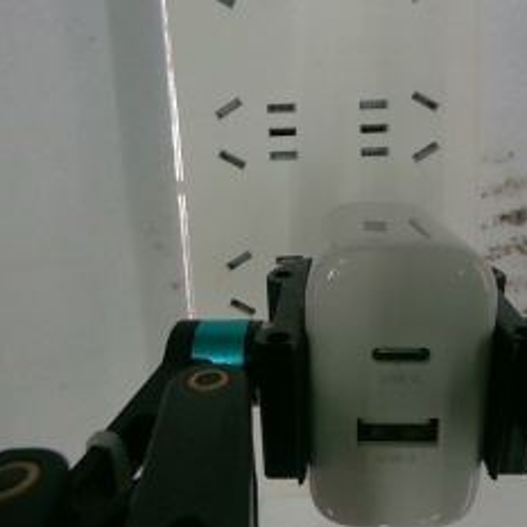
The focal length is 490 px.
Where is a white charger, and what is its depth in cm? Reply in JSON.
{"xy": [401, 288], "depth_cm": 7.8}
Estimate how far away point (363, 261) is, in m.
0.077
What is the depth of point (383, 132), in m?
0.136
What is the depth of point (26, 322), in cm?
17.2
